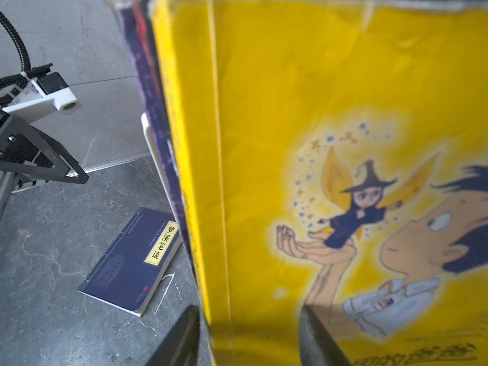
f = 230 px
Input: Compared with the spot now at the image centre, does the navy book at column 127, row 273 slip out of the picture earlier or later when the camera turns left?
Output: later
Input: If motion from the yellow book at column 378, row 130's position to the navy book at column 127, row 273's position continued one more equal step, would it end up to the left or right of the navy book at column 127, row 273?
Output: left
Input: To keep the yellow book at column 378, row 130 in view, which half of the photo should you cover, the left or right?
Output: left
